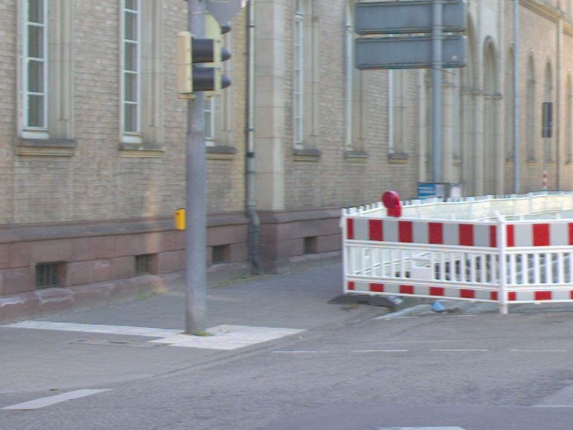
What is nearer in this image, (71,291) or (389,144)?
(71,291)

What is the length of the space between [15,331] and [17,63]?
294cm

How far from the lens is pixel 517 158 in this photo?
47275 millimetres

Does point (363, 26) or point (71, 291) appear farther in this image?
point (363, 26)

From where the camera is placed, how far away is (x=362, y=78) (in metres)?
32.9

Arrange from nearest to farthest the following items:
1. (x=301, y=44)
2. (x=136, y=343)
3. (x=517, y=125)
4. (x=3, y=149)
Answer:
(x=136, y=343) < (x=3, y=149) < (x=301, y=44) < (x=517, y=125)

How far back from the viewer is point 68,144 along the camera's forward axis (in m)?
21.3

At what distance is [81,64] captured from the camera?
866 inches

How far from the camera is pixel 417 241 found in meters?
23.4

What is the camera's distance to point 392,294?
77.6 ft

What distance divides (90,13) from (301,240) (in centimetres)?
744

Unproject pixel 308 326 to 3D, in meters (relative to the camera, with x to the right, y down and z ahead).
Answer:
(0.23, 1.14, 21.01)

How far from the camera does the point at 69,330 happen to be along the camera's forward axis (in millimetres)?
19166

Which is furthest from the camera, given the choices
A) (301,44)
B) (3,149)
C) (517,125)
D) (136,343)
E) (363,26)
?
(517,125)

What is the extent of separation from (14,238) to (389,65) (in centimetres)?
1323

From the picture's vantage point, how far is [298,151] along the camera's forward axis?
28.9 meters

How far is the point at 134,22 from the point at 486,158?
22074 millimetres

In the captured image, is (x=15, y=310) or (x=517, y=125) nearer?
(x=15, y=310)

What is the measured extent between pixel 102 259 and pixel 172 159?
2787mm

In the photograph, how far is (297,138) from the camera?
28.9m

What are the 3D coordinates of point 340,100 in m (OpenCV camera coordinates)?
(0.85, -1.76, 31.55)

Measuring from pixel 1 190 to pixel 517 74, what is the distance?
93.9 ft

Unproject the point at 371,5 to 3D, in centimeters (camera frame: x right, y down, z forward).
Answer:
(143, -351, 3411)
